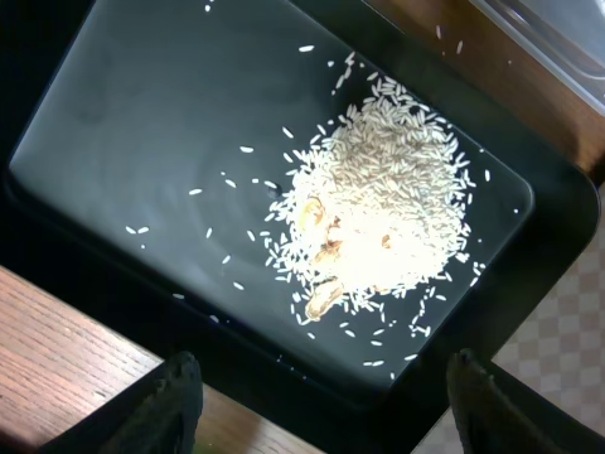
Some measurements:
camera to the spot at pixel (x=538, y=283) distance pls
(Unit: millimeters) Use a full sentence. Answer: From the viewpoint of this photo, the spot at pixel (x=538, y=283) is 200 mm away.
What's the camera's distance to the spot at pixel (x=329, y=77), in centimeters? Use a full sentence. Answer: The spot at pixel (x=329, y=77) has a depth from the camera of 20.7 cm.
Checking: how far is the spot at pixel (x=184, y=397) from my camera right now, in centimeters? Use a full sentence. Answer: The range from the camera to the spot at pixel (x=184, y=397) is 9.3 cm.
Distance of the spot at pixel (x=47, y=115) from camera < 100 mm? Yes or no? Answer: No
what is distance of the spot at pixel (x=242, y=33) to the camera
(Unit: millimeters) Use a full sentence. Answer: In camera coordinates, the spot at pixel (x=242, y=33) has a depth of 204 mm.
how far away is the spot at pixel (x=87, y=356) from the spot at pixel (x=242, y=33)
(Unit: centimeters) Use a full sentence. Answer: The direct distance between the spot at pixel (x=242, y=33) and the spot at pixel (x=87, y=356) works out to 20.3 cm.
